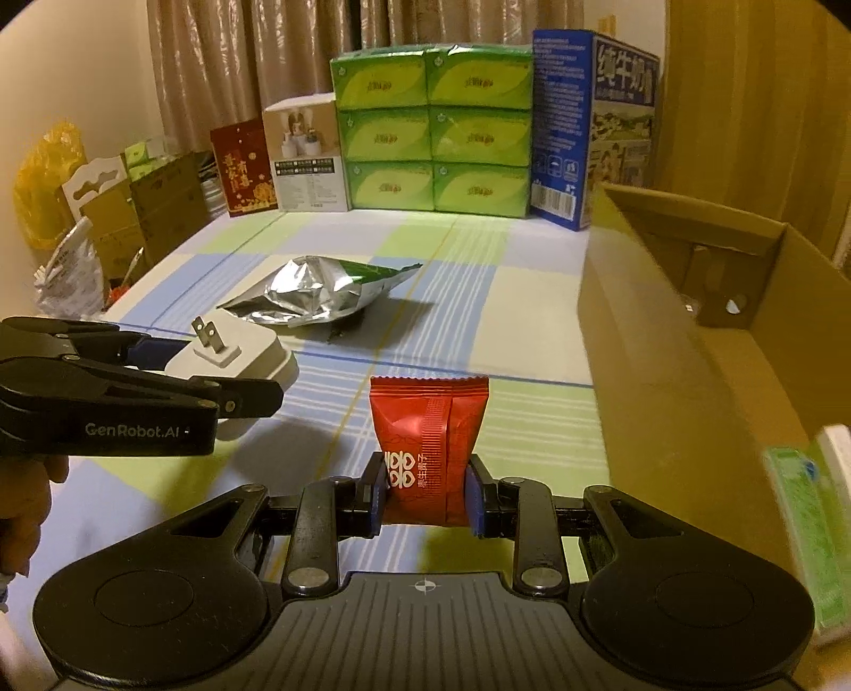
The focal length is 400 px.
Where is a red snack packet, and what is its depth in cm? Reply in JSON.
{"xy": [426, 423], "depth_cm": 13.7}
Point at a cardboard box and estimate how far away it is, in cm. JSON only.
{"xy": [595, 85], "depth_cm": 36.2}
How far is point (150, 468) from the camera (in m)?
0.247
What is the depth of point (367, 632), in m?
0.045
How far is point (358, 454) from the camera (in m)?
0.259
